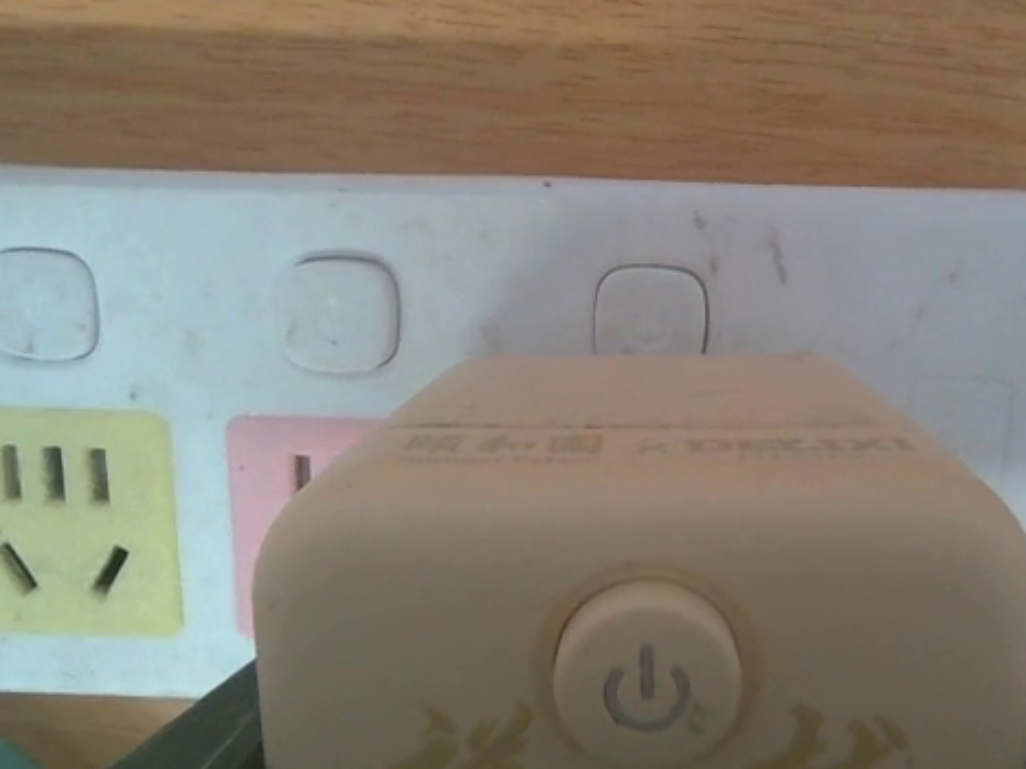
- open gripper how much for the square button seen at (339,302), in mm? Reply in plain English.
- Measured across, the square button seen at (339,302) comes to 16 millimeters.
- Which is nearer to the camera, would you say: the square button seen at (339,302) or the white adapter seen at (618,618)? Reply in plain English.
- Looking at the square button seen at (339,302) and the white adapter seen at (618,618), the camera sits closer to the white adapter.
